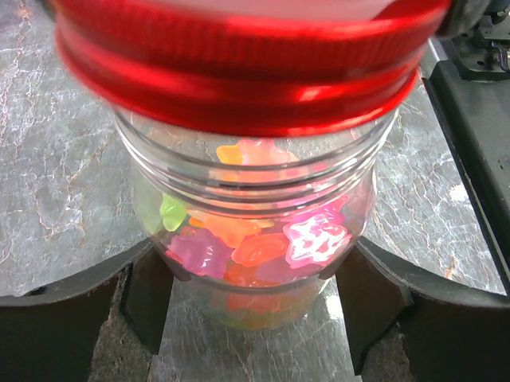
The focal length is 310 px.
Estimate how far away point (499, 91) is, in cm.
25.0
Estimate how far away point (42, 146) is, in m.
0.213
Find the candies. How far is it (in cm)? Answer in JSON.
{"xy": [263, 239], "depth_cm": 7.3}
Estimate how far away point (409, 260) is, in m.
0.174
